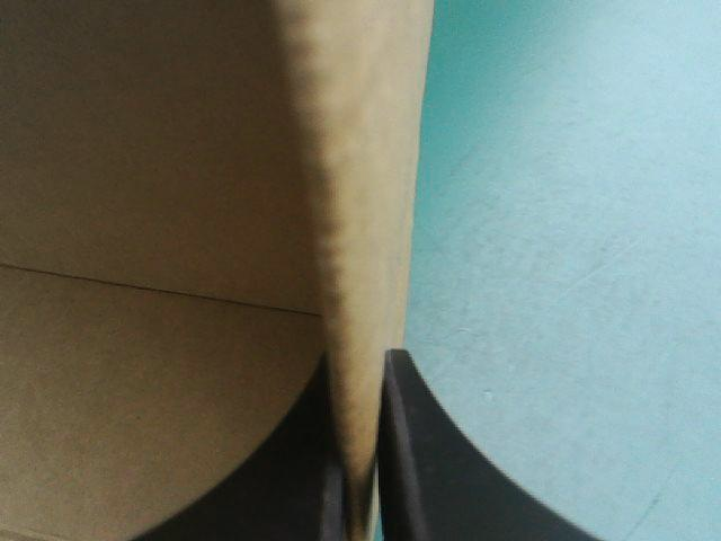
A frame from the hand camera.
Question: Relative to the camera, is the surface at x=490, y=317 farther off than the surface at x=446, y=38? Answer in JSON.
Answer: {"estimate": false}

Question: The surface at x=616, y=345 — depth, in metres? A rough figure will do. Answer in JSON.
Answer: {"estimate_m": 0.24}

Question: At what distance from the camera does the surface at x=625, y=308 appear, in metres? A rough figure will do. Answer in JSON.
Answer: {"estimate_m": 0.25}

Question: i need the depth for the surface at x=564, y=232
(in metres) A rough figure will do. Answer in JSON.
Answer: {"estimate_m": 0.27}

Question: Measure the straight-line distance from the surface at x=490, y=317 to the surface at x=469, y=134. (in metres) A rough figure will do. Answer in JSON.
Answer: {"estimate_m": 0.11}

